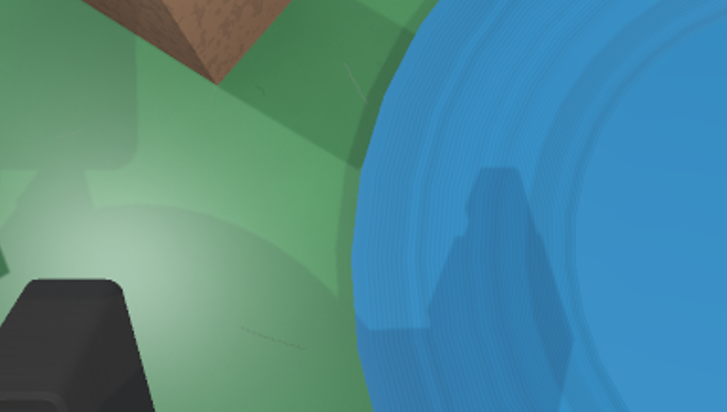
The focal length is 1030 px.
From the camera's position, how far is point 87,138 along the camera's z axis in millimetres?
291

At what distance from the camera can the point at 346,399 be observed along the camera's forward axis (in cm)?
25.2

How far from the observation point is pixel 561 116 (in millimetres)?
261

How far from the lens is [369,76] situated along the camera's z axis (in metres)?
0.283

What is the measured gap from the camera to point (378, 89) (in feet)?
0.923

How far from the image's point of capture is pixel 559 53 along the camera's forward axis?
0.264 meters

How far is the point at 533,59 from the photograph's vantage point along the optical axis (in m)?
0.264

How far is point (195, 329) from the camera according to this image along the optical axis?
26.5cm

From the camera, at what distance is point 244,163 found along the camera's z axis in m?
0.280
